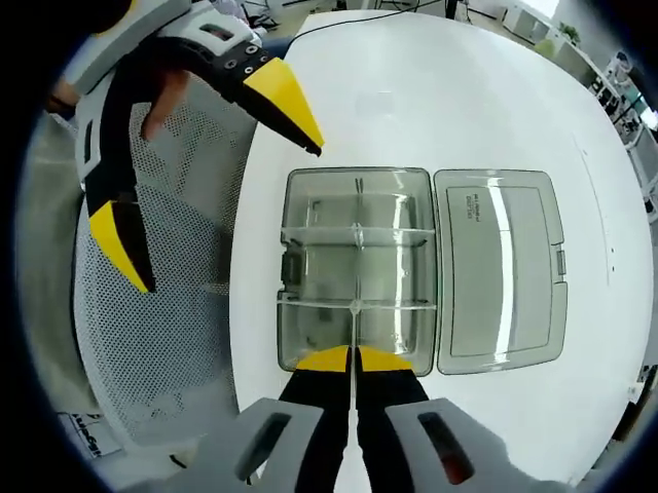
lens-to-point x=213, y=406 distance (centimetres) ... 17
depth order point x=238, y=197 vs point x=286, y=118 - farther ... point x=238, y=197
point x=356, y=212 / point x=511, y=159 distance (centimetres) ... 22
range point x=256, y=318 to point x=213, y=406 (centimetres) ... 14
